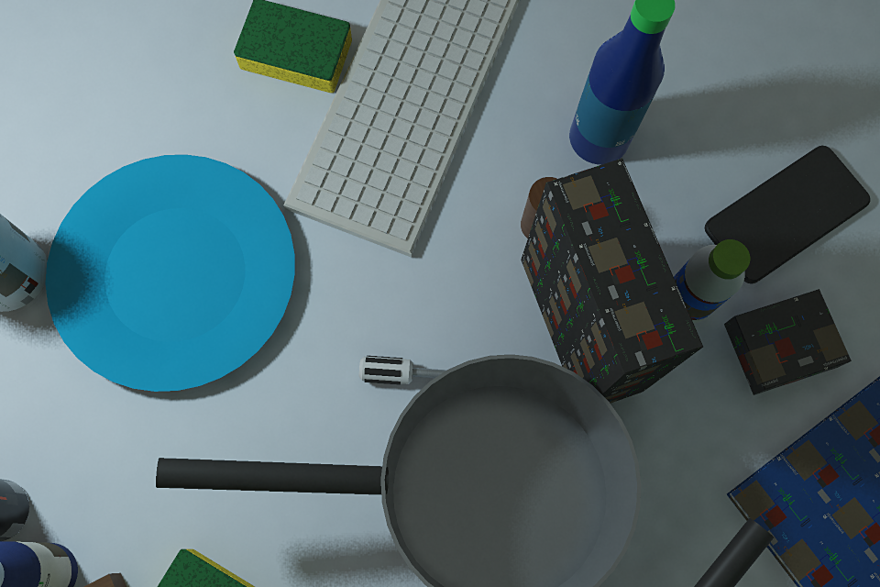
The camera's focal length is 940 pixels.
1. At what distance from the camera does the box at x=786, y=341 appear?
33 inches.
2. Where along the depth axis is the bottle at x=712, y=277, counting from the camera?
30 inches.
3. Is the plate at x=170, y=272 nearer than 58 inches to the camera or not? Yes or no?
Yes.
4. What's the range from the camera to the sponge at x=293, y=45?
36 inches.
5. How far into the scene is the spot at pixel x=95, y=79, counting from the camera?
37 inches.
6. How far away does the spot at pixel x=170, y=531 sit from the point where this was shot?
32 inches.
